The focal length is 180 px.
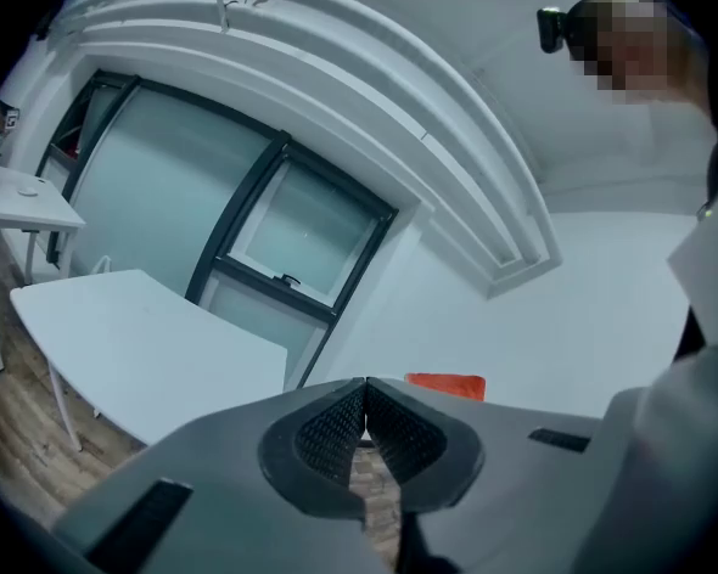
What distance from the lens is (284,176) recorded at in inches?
40.11

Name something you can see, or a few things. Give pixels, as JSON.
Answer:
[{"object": "watermelon slice", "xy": [446, 388]}, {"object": "table", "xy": [130, 339]}]

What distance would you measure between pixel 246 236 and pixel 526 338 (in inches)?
76.89

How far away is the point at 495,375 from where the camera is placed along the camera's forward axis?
1036 millimetres

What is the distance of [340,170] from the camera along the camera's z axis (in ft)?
3.504

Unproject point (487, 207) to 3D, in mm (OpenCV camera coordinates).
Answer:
(852, -530, 1014)

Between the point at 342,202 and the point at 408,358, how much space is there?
44.98 inches

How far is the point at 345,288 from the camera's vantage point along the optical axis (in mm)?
1230

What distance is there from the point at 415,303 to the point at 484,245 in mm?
793

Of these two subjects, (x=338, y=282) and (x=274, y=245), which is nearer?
(x=274, y=245)

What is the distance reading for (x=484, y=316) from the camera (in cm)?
131.7

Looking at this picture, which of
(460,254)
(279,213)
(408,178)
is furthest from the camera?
(460,254)

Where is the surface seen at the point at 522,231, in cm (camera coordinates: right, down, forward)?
(108.0, -36.5, 94.3)

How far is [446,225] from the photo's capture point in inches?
43.94

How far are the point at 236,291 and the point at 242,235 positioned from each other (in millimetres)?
356

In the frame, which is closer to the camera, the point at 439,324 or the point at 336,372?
the point at 336,372

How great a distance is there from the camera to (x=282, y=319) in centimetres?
117.5

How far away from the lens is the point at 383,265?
1.017 meters
